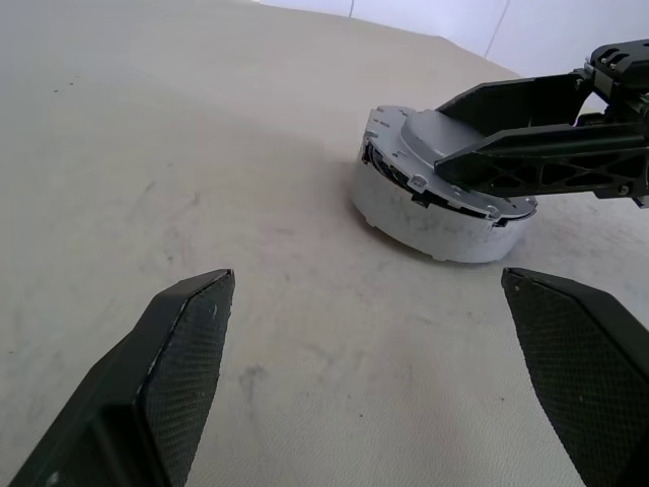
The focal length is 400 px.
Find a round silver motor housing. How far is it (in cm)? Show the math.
Location: (447, 222)
Edges: (361, 147), (523, 228)
Apparent size = sqrt((523 - 361)^2 + (228 - 147)^2) = 181 px
Physical size ≈ 8.3 cm
Depth = focal length * physical size / apparent size = 400 * 8.3 / 181 = 18.3 cm
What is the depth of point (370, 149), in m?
0.182
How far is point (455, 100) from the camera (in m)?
0.209
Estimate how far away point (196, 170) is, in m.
0.200
